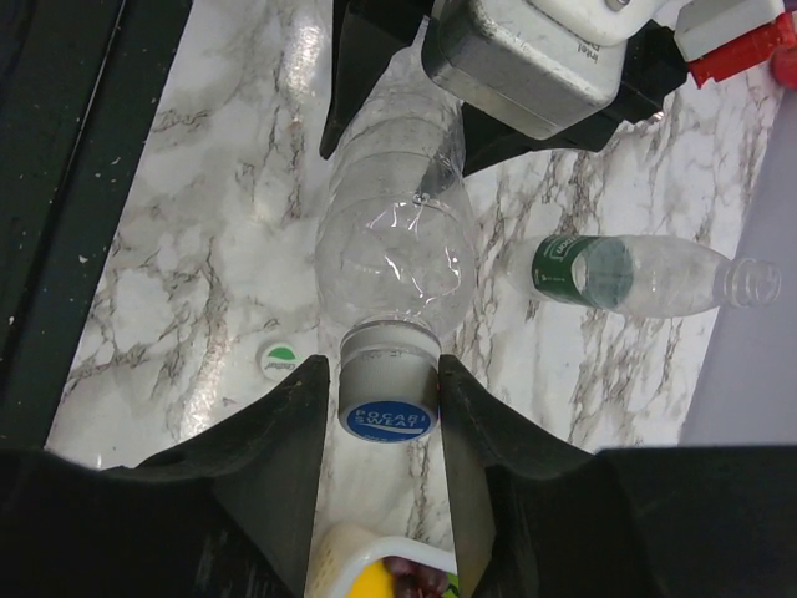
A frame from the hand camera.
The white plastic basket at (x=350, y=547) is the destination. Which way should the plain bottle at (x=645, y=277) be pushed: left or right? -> left
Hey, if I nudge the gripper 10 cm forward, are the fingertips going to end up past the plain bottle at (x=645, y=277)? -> nope
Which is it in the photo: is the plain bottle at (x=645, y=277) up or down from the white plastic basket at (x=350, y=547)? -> up
